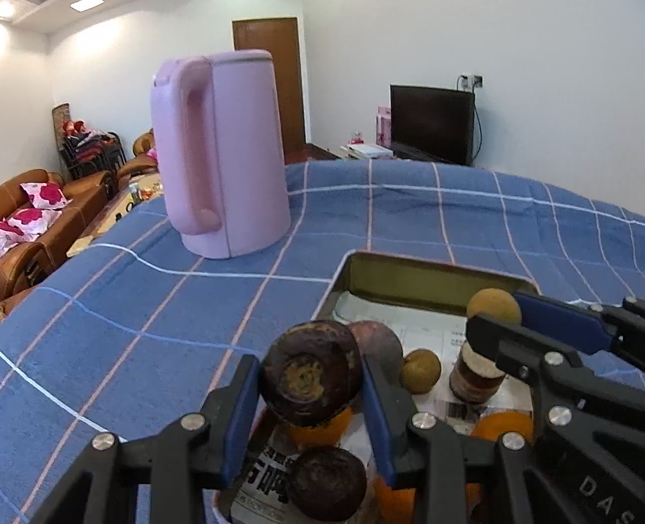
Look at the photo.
[request] Checking: how far is the dark brown mangosteen at (309, 379) from my camera right now?
[reply] Roughly 102 millimeters.
[request] Along the viewing direction, how far away is the blue checked tablecloth at (116, 324)?
[reply] Roughly 220 millimeters.
[request] For this image, determine the depth of point (425, 200).
[reply] Roughly 369 millimeters.
[request] Out of the tall pink electric kettle at (224, 153) and the metal tin tray at (417, 276), which one is the farther away?
[reply] The tall pink electric kettle.
